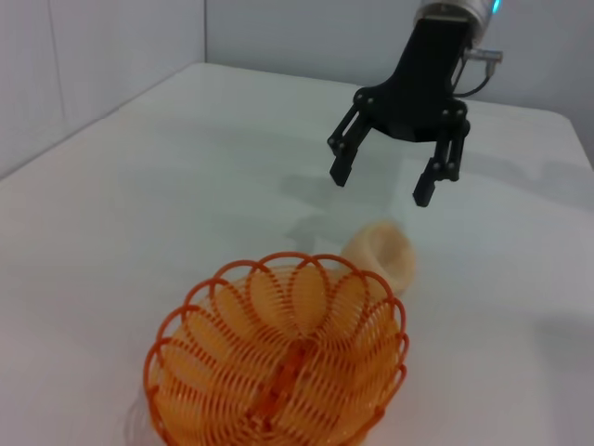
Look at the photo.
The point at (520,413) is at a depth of 35 cm.
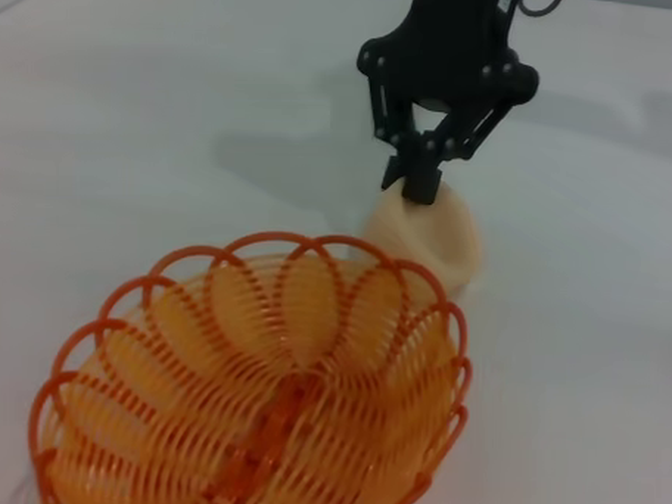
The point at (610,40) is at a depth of 77 cm.
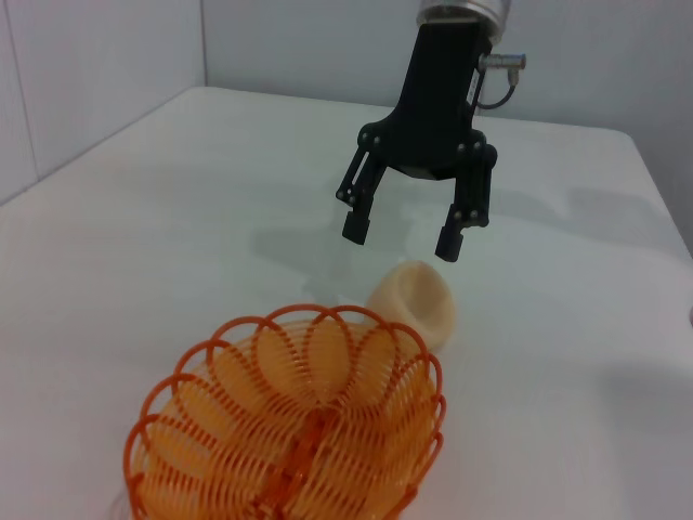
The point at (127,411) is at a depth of 37 cm.
